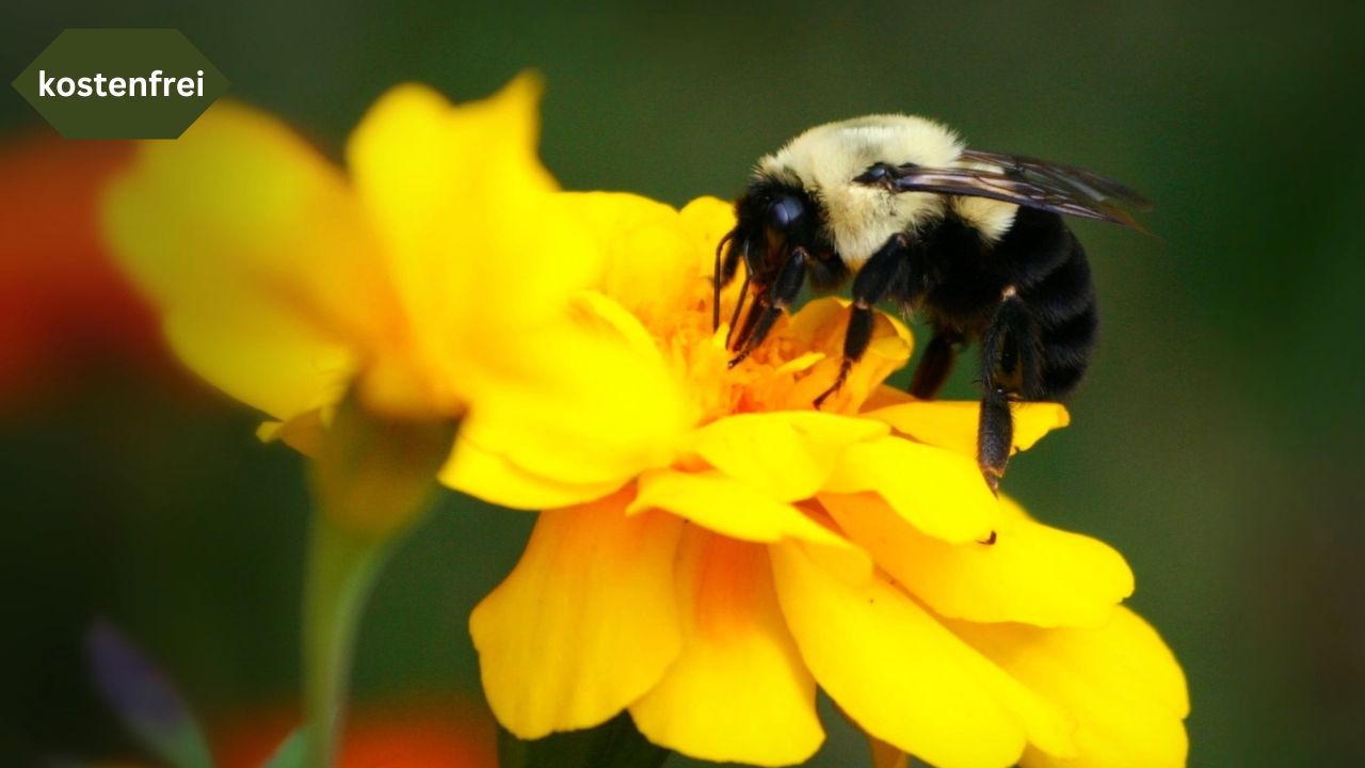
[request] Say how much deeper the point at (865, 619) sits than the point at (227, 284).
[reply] 2.2 centimetres
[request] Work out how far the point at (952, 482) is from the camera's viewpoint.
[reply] 8.5 centimetres
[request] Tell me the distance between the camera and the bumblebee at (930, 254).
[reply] 10.9 centimetres
